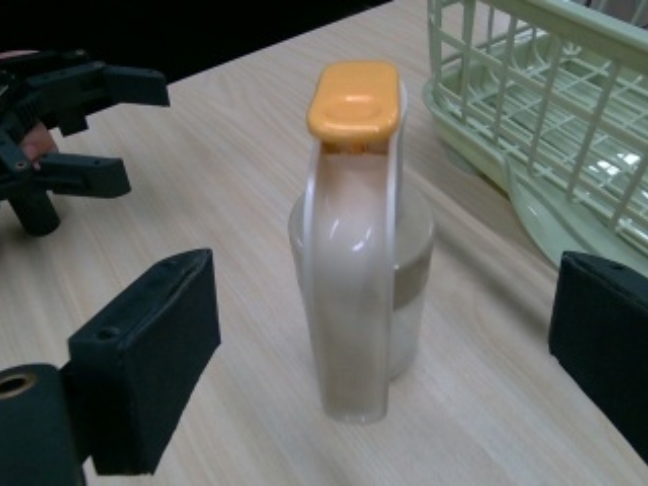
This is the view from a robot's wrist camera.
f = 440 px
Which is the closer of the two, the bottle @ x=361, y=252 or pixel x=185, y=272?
Pixel x=185, y=272.

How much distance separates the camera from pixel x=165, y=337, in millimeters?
76 millimeters.

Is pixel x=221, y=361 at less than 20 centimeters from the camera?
No.

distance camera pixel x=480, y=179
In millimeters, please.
338 millimeters.

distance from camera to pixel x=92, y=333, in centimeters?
6.7 centimeters.

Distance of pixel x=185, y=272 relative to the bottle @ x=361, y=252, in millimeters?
48 millimeters.

